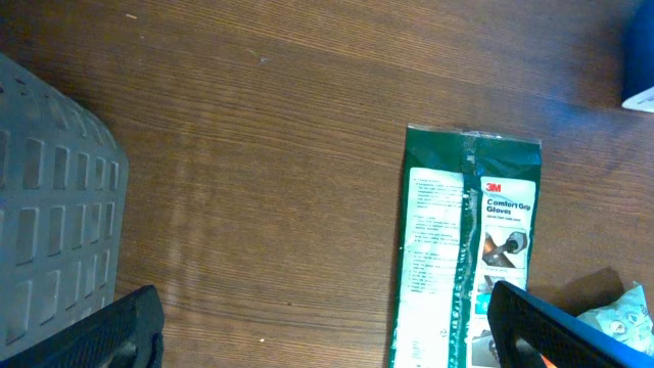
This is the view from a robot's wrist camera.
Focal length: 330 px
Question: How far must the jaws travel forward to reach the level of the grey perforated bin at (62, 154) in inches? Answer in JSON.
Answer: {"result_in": 4.6}

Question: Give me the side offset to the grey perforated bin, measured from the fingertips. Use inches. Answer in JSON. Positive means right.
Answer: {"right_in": -6.3}

